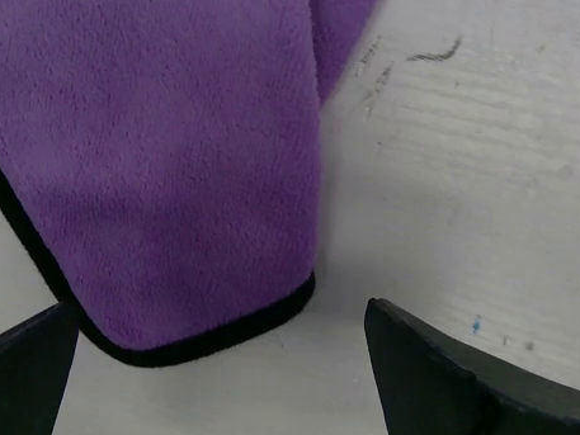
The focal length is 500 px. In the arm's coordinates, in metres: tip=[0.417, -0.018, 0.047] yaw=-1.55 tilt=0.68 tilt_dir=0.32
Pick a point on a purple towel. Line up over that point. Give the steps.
Purple towel: pixel (141, 67)
Going straight down, the gripper lands at: (241, 284)
Offset right in the image ≈ -0.035 m
Offset up in the image ≈ 0.073 m
Image right, in the arm's axes = (cos(yaw), sin(yaw)) = (cos(-1.55), sin(-1.55)) = (0.021, -1.000)
Image up, in the arm's axes = (-sin(yaw), cos(yaw)) = (1.000, 0.021)
Move = offset right · image right + offset up · image up = -0.035 · (0.021, -1.000) + 0.073 · (1.000, 0.021) = (0.072, 0.037) m
New position = tip + move = (0.417, -0.018) + (0.072, 0.037) = (0.489, 0.019) m
Length of the move = √(0.072² + 0.037²) = 0.081 m
Lined up already (within 0.02 m)? 0.081 ≥ 0.02, so no
